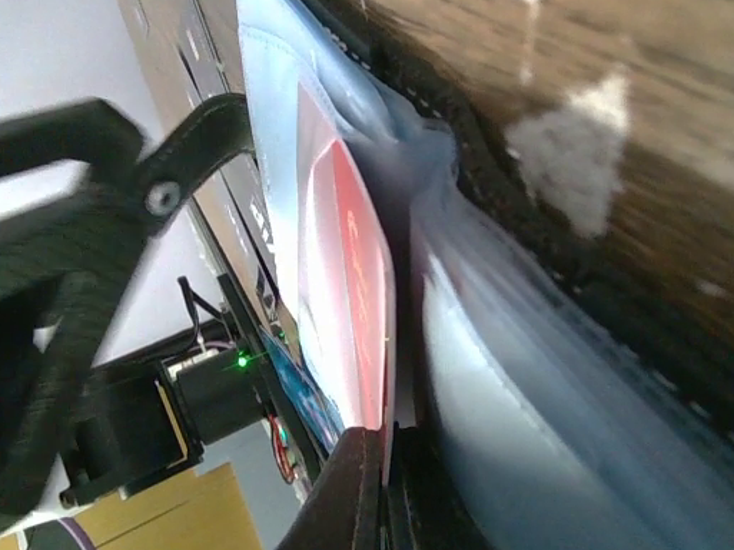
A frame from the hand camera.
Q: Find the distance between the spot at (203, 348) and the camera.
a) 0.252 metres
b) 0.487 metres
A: b) 0.487 metres
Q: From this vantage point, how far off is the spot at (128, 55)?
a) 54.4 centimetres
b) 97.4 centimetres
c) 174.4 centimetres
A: a) 54.4 centimetres
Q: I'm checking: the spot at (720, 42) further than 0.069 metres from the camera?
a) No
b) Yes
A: a) No
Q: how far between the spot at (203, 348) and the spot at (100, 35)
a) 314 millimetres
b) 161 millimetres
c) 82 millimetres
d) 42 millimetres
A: a) 314 millimetres
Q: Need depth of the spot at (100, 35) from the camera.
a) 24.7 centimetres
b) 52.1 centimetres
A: b) 52.1 centimetres
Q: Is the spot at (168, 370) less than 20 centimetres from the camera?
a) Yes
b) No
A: b) No
